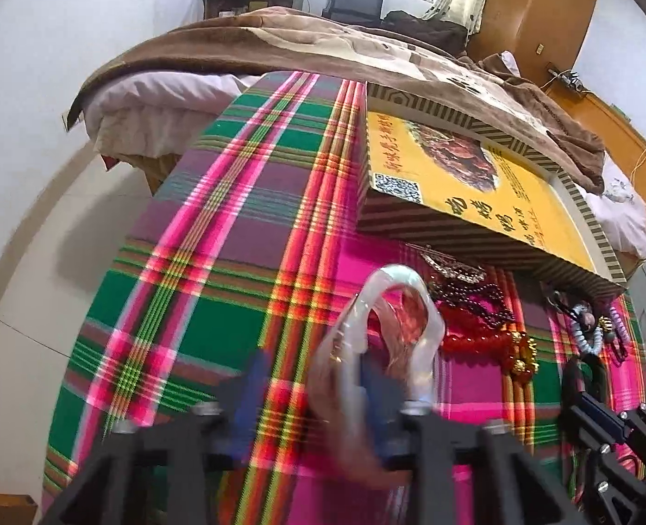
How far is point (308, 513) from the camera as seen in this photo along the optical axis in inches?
3.36

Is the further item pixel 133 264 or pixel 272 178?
pixel 272 178

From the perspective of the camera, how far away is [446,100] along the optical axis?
584 mm

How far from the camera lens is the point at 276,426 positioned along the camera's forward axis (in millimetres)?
108

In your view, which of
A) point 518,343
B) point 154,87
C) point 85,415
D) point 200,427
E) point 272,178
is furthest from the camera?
point 154,87

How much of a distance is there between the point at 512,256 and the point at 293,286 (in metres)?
0.159

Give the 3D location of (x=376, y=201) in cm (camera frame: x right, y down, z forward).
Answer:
(3.1, -3.6, 16.2)

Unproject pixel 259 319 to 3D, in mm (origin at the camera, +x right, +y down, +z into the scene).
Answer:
(-32, 28, 137)

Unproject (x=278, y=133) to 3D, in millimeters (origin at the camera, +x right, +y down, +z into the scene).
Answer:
(-41, -121, 245)

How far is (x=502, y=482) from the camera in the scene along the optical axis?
0.043 meters

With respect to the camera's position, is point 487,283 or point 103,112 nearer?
point 487,283

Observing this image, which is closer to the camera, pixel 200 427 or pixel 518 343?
pixel 200 427

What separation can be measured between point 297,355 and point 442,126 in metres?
0.341

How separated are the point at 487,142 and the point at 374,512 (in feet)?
1.376

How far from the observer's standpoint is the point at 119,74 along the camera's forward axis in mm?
353

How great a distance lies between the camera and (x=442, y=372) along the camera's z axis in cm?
13.5

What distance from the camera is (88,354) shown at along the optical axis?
0.104m

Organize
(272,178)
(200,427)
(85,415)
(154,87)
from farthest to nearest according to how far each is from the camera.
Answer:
(154,87), (272,178), (85,415), (200,427)

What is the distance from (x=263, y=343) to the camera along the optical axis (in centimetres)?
13.0

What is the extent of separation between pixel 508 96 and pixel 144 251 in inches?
65.92

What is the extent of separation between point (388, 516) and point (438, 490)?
0.077 m

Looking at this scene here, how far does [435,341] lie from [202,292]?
0.380 feet

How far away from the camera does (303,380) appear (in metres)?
0.123
